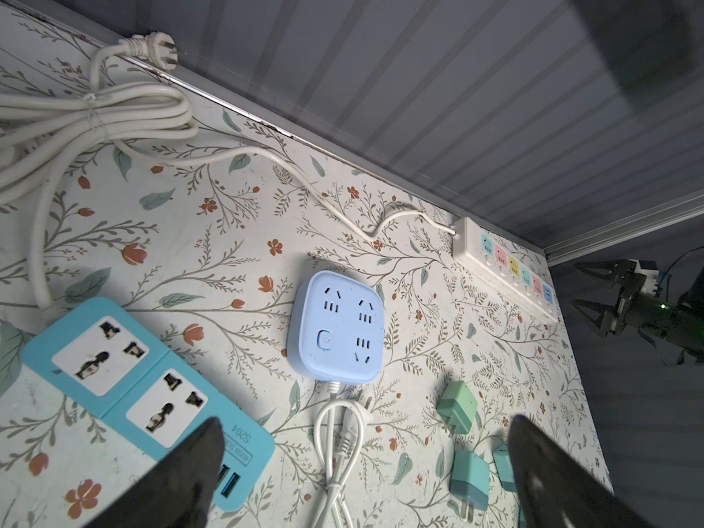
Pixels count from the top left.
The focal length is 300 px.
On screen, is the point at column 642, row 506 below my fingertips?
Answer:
Yes.
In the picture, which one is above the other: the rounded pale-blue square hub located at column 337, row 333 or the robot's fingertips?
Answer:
The rounded pale-blue square hub located at column 337, row 333.
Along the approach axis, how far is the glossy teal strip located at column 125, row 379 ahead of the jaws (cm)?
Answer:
7.6
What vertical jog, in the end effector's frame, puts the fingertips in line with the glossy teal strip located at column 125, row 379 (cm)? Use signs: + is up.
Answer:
-5.6
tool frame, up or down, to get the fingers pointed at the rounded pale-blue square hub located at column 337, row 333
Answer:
down
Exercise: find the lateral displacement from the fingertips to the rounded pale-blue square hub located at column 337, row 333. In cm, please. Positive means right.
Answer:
-2.4
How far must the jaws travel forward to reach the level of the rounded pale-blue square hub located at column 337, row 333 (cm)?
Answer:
16.9
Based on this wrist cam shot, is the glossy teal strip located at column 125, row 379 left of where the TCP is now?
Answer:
Yes.
